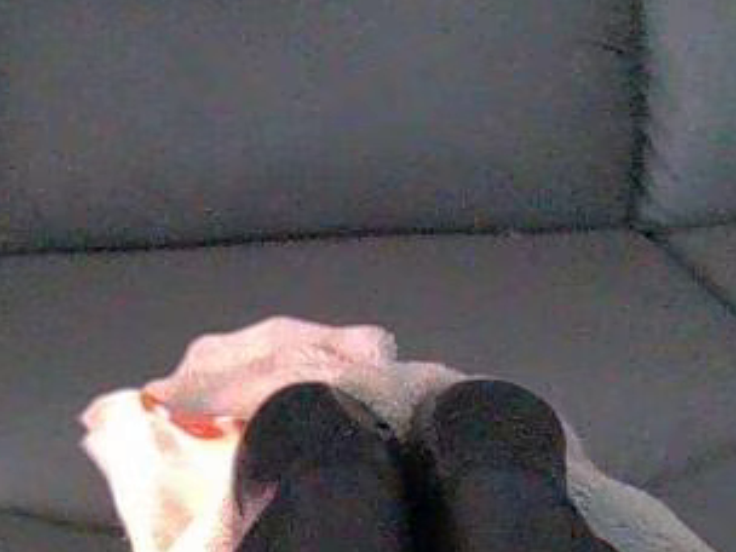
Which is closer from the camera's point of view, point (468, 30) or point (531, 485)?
point (531, 485)

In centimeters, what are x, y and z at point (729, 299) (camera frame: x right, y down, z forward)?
(26.2, 1.8, 72.4)

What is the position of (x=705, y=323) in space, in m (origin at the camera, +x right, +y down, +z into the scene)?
(0.234, 0.034, 0.691)

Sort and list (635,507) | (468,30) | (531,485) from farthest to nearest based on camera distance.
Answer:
1. (468,30)
2. (635,507)
3. (531,485)

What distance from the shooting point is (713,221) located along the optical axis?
2.772ft

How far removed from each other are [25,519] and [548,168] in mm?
508

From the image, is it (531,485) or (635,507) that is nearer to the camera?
(531,485)

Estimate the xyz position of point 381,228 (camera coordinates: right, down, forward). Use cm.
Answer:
(1.0, -3.6, 80.2)

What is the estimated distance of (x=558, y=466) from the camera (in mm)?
85

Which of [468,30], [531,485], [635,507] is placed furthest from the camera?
[468,30]

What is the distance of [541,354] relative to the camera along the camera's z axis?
64.4 centimetres

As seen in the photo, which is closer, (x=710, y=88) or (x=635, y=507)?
(x=635, y=507)

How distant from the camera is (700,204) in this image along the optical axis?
0.84 metres

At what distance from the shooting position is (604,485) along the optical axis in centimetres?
10.2

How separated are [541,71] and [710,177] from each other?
0.17 metres

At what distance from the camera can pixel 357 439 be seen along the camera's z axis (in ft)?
0.28

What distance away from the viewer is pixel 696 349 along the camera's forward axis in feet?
2.15

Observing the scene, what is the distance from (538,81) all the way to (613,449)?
1.192 feet

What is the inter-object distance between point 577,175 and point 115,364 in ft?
1.37

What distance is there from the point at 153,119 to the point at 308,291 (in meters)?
0.19

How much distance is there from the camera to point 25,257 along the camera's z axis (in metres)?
0.77

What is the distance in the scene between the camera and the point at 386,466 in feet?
0.27

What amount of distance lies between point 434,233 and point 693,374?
0.831 feet
